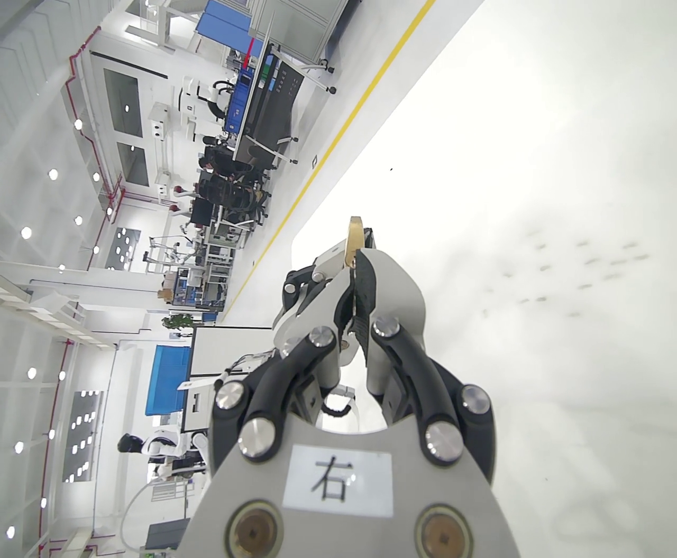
Of the spot at pixel (316, 173) and the spot at pixel (146, 37), nearest the camera position is the spot at pixel (316, 173).
The estimated depth of the spot at pixel (510, 74) from the camera is 0.2 meters.
The depth of the spot at pixel (411, 198) is 0.3 meters.
The segment joining the spot at pixel (146, 37) and the spot at pixel (411, 198) has a length of 6.3 meters.
In this image, the depth of the spot at pixel (140, 62) is roughly 4.1 meters.
Between the spot at pixel (240, 170) and the spot at pixel (522, 249), the nearer to the camera turns out to be the spot at pixel (522, 249).
The spot at pixel (316, 173) lies at a distance from the spot at pixel (510, 74) of about 2.5 meters.
